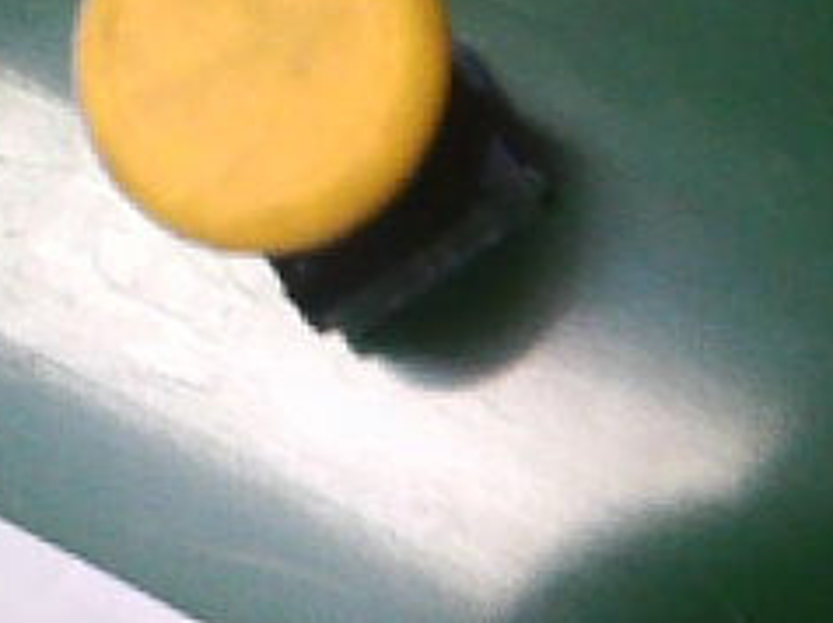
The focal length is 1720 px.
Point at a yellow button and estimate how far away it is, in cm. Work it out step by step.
Location: (260, 19)
Opposite edges: (78, 61), (449, 61)
Apparent size = 449 - 78 = 371 px
True size ≈ 3.4 cm
Distance from the camera = focal length × true size / apparent size = 1720 × 3.4 / 371 = 15.8 cm
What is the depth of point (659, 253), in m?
0.230
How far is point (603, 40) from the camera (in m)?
0.235
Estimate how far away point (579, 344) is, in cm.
23.1
